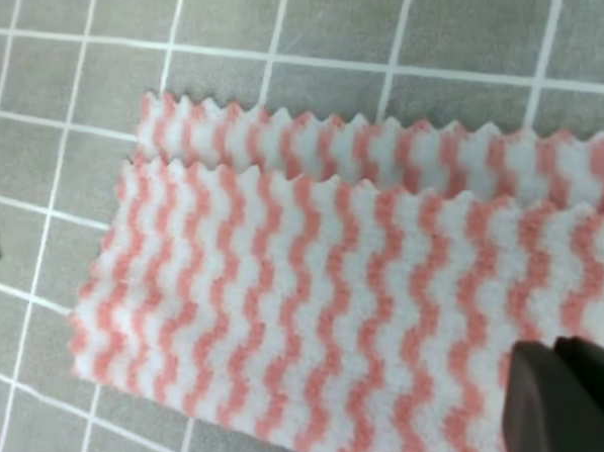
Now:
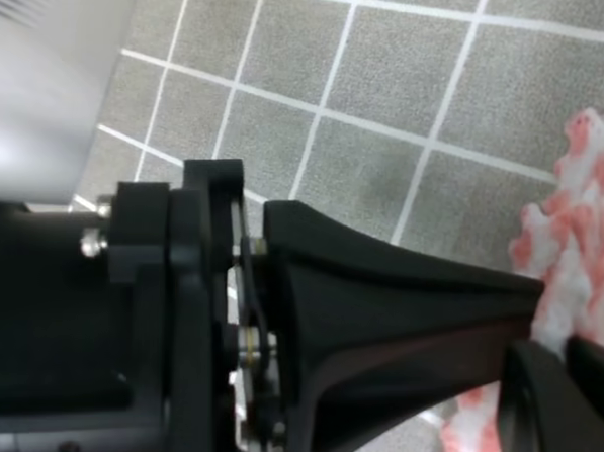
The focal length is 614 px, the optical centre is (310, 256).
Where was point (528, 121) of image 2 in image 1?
[119, 103]
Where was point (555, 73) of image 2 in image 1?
[130, 70]
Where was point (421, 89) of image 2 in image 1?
[57, 89]
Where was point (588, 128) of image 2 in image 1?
[150, 104]
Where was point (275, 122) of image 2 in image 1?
out of view
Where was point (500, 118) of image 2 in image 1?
[104, 103]
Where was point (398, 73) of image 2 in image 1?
[42, 80]
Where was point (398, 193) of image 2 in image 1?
[51, 165]
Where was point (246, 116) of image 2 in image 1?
out of view
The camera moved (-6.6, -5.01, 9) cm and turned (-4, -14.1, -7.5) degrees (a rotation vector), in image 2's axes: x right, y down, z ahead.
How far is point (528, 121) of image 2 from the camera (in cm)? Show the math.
Match in image 1: (119, 103)
Lens distortion: small
Corrected for the turn = (119, 103) rotated by (4, 14.1, 7.5) degrees = (297, 50)
Shift in x = 297 - 528 = -231 px
Pixels from centre = 297 - 310 = -13 px
Depth = (focal length * move right - pixels from centre * move ahead) / shift = (614 * (-6.6) - (-13) * 9) / (-231) = (-4052.4 - (-117)) / (-231) = -3935.4 / (-231) = 17.0 cm
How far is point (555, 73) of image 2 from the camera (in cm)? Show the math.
Match in image 1: (130, 70)
Lens distortion: small
Corrected for the turn = (130, 70) rotated by (4, 14.1, 7.5) degrees = (311, 18)
Shift in x = 311 - 555 = -244 px
Pixels from centre = 311 - 310 = 1 px
Depth = (focal length * move right - pixels from centre * move ahead) / shift = (614 * (-6.6) - 1 * 9) / (-244) = (-4052.4 - 9) / (-244) = -4061.4 / (-244) = 16.6 cm
